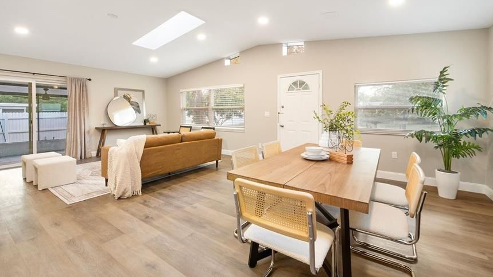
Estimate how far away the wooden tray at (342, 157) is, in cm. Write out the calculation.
Edge pixels: (329, 155), (353, 158)
Actual span: about 21.7 cm
Span in pixels = sqrt((353 - 329)^2 + (158 - 155)^2) = 24 px
Focal length: about 210 px
Depth = focal length * actual span / span in pixels = 210 * 21.7 / 24 = 189.9 cm
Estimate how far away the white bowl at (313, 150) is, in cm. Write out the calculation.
Edge pixels: (304, 150), (325, 151)
Actual span: about 19.0 cm
Span in pixels = sqrt((325 - 304)^2 + (151 - 150)^2) = 21 px
Depth = focal length * actual span / span in pixels = 210 * 19.0 / 21 = 190.0 cm
